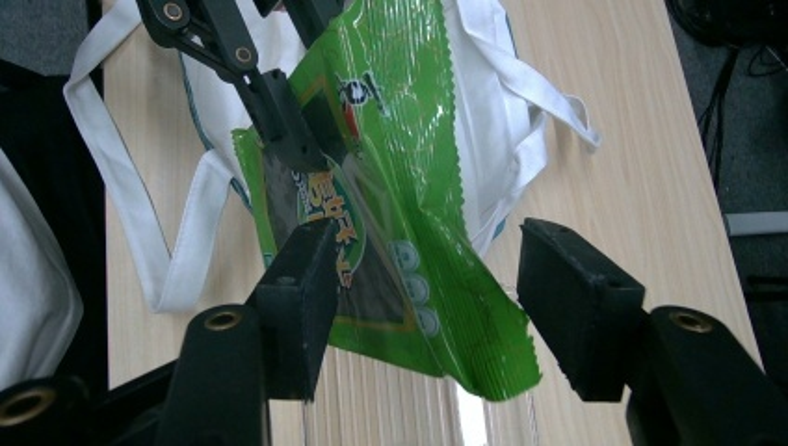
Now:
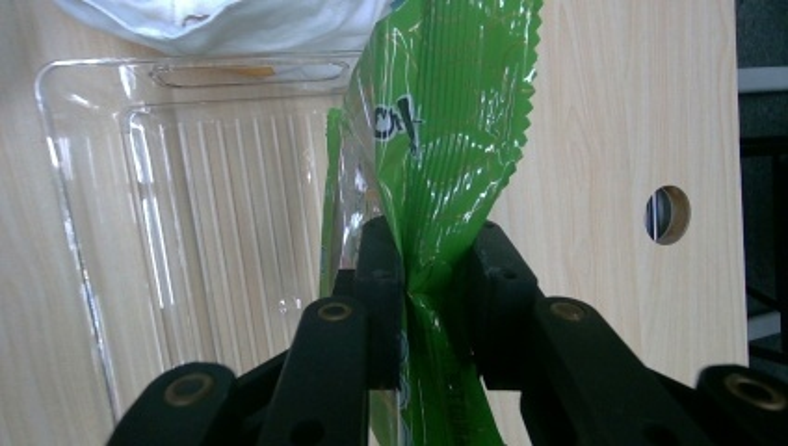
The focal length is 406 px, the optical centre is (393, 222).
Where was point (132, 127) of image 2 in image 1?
hidden
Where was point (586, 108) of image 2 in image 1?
hidden
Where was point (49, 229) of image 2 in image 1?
hidden
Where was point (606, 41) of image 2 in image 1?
[628, 241]
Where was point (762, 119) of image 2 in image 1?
[778, 257]
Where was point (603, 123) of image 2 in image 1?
hidden
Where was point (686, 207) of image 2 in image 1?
hidden
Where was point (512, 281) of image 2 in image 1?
on the gripper
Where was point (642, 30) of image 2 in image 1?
[653, 231]
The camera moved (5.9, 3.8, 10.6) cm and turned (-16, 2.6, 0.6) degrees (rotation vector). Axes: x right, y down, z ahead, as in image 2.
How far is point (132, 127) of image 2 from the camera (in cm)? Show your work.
In image 1: hidden, so can't triangulate
Depth by eye ≈ 22.4 cm
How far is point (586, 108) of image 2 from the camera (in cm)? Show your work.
In image 1: hidden, so can't triangulate
Depth by eye ≈ 30.4 cm
